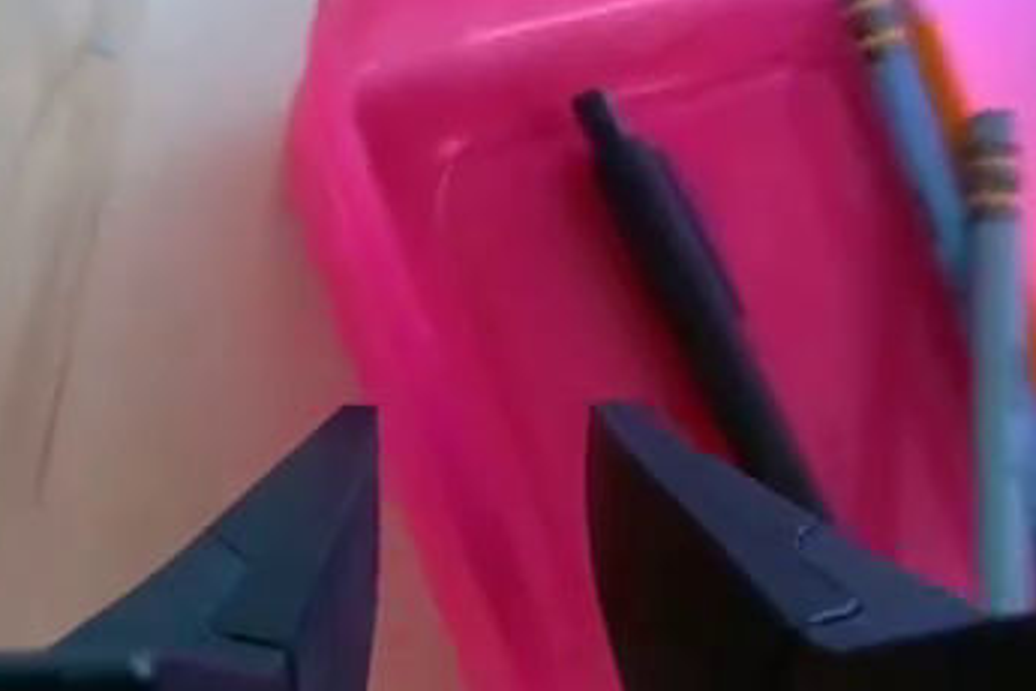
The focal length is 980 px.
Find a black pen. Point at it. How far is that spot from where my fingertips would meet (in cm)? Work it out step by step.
Where the fingertips would meet: pixel (480, 445), depth: about 10.9 cm
Black pen: pixel (683, 289), depth: about 15.0 cm
Forward = object depth - fingertip depth = 15.0 - 10.9 = 4.1 cm
Right of the fingertips: about 3.5 cm
Down from the fingertips: about -1.7 cm
Straight-line distance = sqrt(forward^2 + right^2 + down^2) = sqrt(4.1^2 + 3.5^2 + (-1.7)^2) = 5.7 cm
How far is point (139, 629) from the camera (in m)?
0.060
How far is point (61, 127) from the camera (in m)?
0.134
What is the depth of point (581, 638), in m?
0.142
